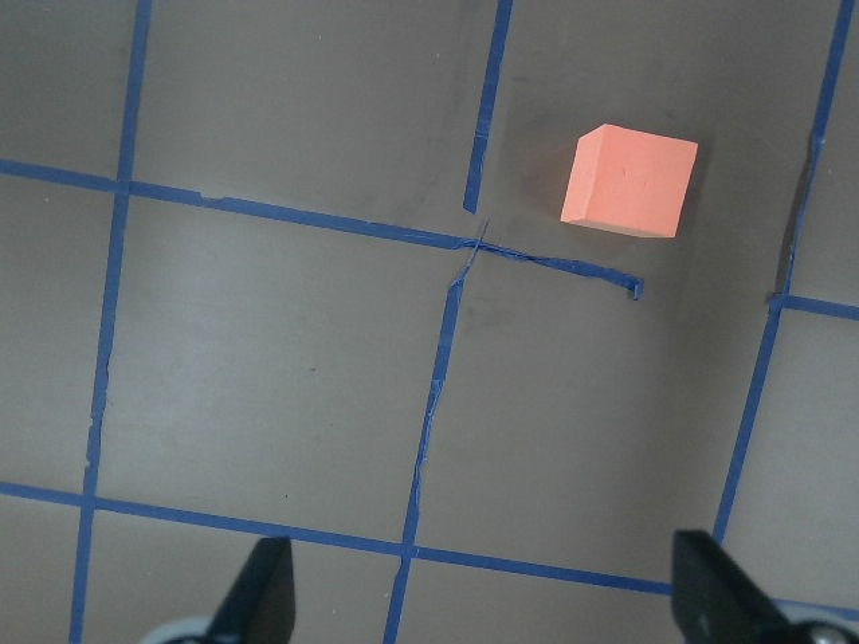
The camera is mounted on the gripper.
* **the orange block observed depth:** 38.7 cm
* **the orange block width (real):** 8.0 cm
